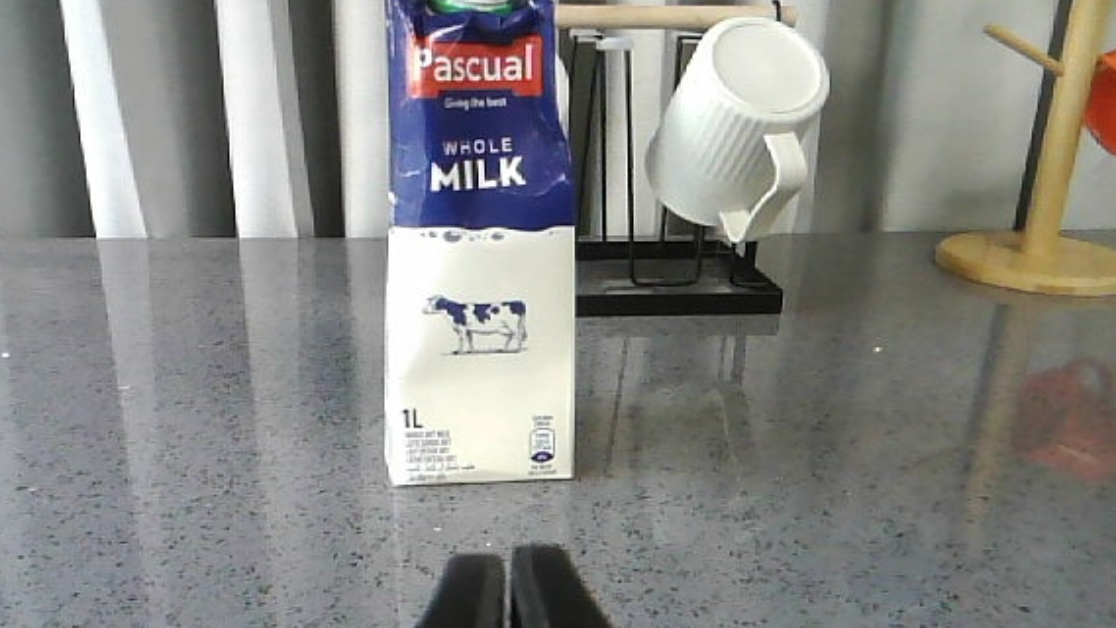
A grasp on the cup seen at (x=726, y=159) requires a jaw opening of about 8.3 cm.
